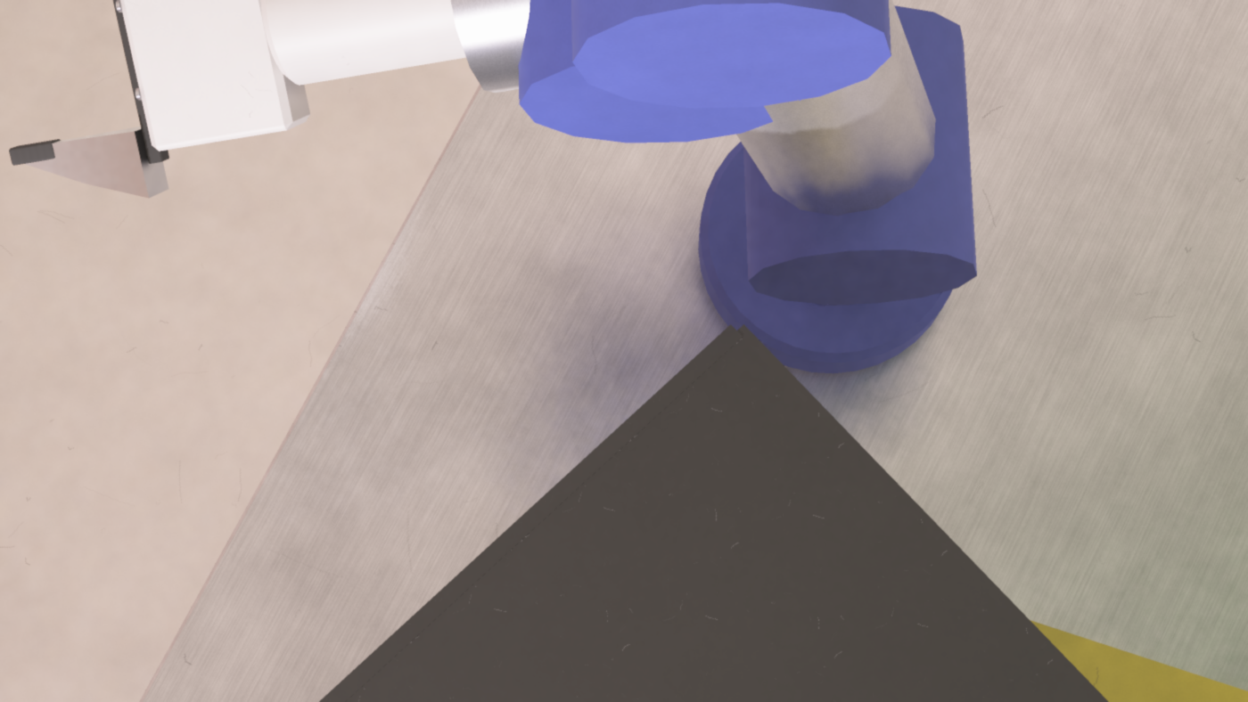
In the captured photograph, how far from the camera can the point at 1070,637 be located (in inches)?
46.07

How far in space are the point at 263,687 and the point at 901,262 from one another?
395 millimetres

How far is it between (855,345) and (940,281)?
11.9cm

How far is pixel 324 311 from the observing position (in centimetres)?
183.4

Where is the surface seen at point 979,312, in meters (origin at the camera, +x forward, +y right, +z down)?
(1.208, 0.184, -0.020)

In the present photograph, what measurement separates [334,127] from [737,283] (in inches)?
30.01

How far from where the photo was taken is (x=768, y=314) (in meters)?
1.172

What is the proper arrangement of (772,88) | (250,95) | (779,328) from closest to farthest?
(772,88)
(250,95)
(779,328)

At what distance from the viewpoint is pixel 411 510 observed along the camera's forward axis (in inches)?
46.69

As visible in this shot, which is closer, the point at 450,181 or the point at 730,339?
the point at 730,339

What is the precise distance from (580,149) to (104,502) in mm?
724

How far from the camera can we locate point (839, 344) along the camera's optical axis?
46.01 inches

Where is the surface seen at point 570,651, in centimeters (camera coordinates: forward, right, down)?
(80.8, -1.8, 10.4)

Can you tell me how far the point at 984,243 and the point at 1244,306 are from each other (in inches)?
5.43

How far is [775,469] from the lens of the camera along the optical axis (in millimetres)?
821

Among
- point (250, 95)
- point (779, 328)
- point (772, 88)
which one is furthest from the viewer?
point (779, 328)

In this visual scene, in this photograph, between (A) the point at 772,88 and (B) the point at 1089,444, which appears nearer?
(A) the point at 772,88

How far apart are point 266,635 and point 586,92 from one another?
44.4 centimetres

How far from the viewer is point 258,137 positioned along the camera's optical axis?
1.864m

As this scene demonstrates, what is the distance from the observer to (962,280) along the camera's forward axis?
3.462 ft

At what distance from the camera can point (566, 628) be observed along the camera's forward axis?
2.655 feet

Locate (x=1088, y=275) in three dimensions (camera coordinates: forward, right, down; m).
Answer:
(1.212, 0.242, -0.039)

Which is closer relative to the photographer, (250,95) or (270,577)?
(250,95)
